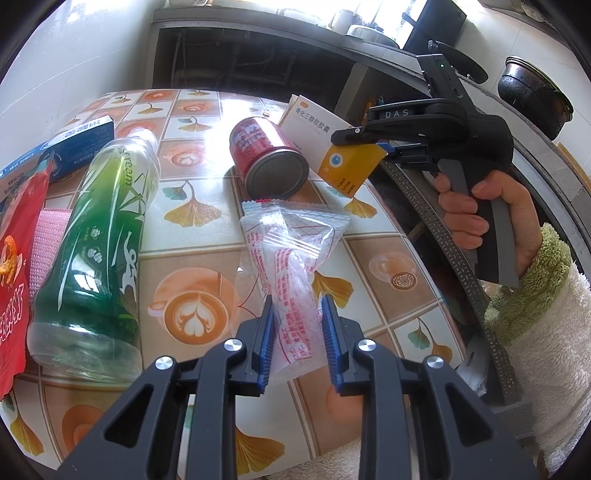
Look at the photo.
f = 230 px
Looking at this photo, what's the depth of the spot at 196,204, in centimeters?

Its depth is about 19.8 cm.

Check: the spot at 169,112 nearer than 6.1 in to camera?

Nope

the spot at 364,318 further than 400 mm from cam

Nope

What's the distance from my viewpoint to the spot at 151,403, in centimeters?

Close to 4.5 cm.

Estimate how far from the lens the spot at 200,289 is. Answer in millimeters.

Approximately 151 mm.

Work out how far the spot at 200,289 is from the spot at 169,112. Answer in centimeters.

approx 35.1 cm

